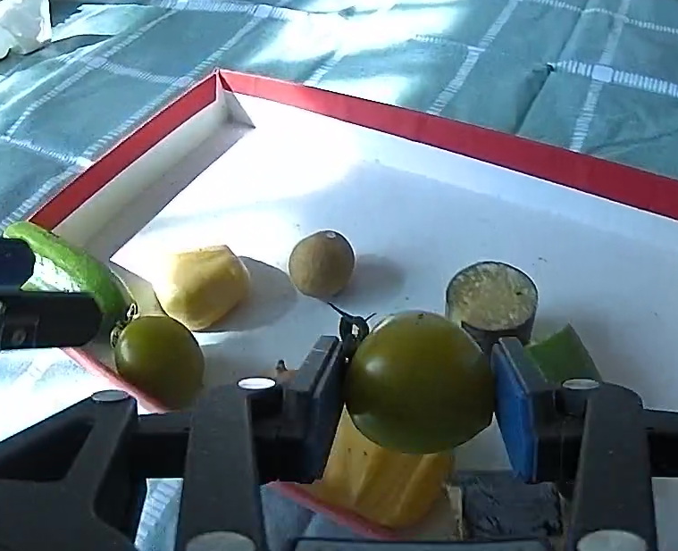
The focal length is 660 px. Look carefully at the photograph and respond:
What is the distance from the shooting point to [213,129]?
393 mm

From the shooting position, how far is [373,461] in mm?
213

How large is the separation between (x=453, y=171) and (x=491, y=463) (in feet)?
0.515

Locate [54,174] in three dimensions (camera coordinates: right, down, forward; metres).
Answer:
(-0.176, -0.057, 0.381)

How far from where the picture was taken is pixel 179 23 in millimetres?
515

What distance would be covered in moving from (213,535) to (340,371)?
6.8 cm

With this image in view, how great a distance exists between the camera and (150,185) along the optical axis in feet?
1.187

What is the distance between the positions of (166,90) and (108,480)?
40.6cm

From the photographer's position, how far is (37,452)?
7.8 centimetres

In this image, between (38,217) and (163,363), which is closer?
(163,363)

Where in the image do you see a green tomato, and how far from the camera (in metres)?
(420,380), 0.127 metres

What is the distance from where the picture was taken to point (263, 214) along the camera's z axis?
0.336 m

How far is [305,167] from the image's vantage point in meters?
0.357

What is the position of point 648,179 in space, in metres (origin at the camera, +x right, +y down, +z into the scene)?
(0.139, -0.041, 0.278)

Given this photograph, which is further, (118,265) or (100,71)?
(100,71)

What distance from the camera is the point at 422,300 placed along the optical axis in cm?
28.6

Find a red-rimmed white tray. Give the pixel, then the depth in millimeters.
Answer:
(469, 135), 318 millimeters

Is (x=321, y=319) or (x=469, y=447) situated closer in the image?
(x=469, y=447)

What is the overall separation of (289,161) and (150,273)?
4.00 inches
